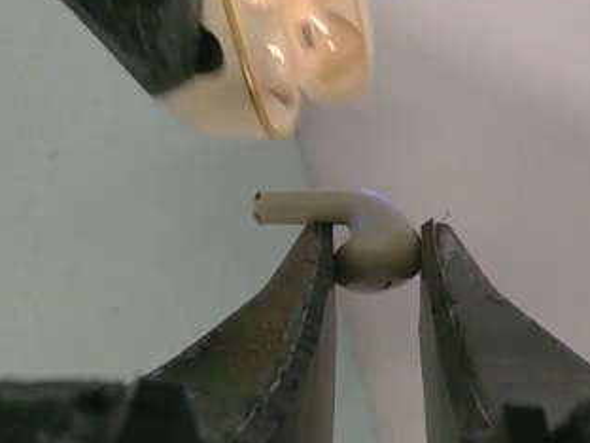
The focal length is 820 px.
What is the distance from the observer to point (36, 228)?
501 millimetres

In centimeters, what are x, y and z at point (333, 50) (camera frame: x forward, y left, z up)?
(19.9, -1.0, 4.2)

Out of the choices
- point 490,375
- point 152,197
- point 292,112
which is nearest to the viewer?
point 490,375

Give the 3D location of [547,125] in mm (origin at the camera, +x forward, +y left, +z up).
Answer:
(604, -194, 73)

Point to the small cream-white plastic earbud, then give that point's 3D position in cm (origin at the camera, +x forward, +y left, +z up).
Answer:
(369, 250), at (13.9, -1.3, -0.5)

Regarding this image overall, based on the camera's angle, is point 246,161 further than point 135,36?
Yes

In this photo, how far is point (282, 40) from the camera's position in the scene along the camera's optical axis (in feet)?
0.626

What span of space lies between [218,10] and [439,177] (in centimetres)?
50.3

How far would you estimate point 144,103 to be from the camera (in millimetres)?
582

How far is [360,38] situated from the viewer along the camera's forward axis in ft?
0.642

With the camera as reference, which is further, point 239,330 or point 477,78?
point 477,78

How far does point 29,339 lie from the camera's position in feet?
1.602

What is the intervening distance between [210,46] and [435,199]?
50.6cm

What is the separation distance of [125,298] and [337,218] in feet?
1.388

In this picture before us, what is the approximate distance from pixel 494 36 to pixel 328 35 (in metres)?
0.448

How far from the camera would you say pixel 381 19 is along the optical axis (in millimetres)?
656

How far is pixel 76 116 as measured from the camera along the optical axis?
0.534 m

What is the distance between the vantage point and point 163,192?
58.4 cm
